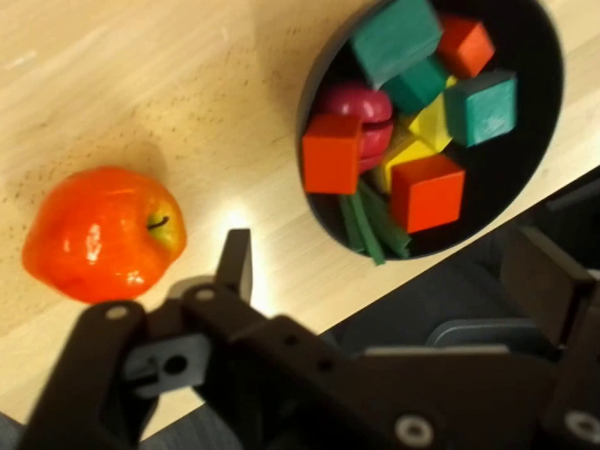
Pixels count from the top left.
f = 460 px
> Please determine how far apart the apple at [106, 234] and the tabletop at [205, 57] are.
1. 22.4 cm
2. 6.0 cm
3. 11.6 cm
3
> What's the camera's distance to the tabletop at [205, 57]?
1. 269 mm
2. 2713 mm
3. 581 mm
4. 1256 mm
1
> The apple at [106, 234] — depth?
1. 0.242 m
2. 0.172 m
1
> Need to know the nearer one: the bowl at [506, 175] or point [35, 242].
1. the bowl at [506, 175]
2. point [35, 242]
2
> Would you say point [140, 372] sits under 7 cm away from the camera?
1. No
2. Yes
1
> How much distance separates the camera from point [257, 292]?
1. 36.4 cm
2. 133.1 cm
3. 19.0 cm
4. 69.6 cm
1
